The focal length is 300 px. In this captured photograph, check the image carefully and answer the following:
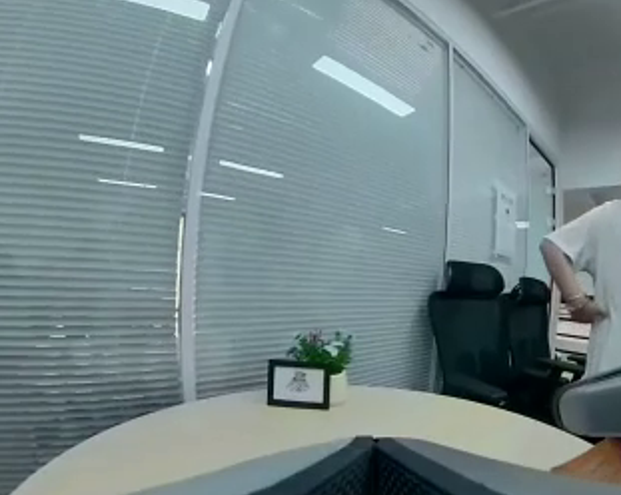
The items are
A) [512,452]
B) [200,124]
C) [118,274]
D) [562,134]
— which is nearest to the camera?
[512,452]

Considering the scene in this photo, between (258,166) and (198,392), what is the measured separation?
637 mm

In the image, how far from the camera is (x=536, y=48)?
219.1 centimetres

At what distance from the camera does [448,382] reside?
36.46 inches

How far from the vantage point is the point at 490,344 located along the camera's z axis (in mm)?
1195

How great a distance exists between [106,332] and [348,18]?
1302mm

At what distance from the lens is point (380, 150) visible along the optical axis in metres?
1.111

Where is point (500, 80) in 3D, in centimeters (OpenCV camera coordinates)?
(122.8, -119.7, 172.0)

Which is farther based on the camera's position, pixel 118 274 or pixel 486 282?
pixel 486 282

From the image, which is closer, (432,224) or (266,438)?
(266,438)

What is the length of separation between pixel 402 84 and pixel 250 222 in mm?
895

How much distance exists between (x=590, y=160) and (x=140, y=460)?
355.0 cm

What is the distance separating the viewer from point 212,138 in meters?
0.805

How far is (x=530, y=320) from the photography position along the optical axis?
1.367 metres

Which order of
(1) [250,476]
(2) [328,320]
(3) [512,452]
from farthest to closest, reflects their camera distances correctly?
(2) [328,320]
(3) [512,452]
(1) [250,476]

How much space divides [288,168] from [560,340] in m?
3.005

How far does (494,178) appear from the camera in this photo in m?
1.585

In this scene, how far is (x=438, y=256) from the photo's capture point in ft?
4.146

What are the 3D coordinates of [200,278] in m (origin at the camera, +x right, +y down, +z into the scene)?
(-0.284, 0.075, 0.773)

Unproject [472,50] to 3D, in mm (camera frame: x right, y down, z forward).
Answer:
(920, -1245, 1552)

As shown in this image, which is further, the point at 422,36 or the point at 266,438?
the point at 422,36

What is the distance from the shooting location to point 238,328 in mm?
811

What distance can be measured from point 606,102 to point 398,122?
8.788 feet
